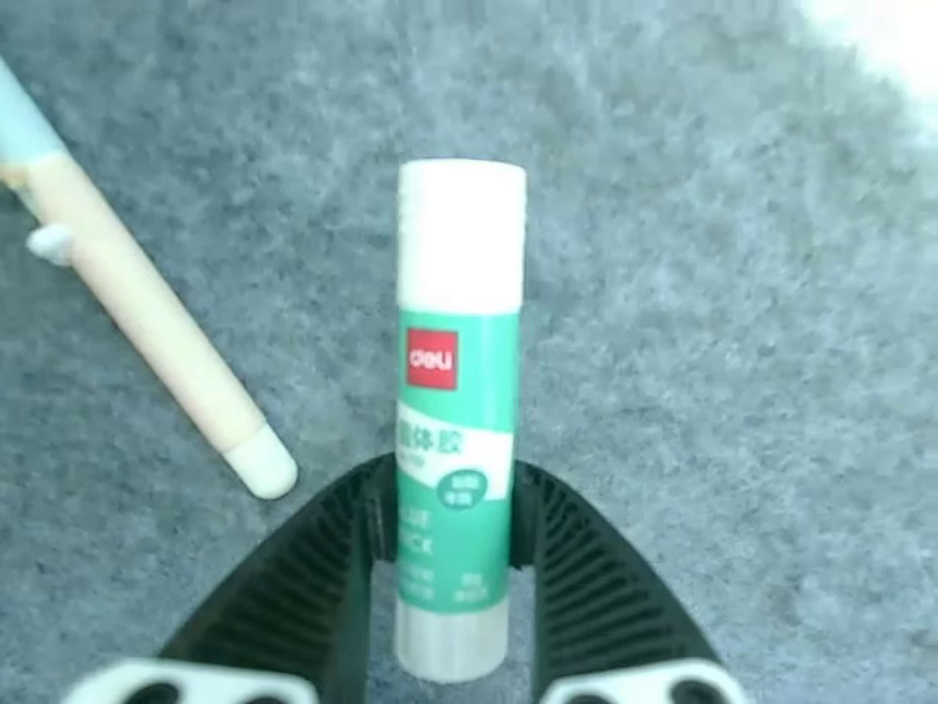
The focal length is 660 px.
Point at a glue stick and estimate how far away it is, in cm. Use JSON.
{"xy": [460, 206], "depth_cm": 10.1}
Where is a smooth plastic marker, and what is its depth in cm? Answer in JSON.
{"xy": [82, 235], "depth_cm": 12.2}
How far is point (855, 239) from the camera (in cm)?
13.4
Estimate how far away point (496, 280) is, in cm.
10.8
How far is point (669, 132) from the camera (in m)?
0.128
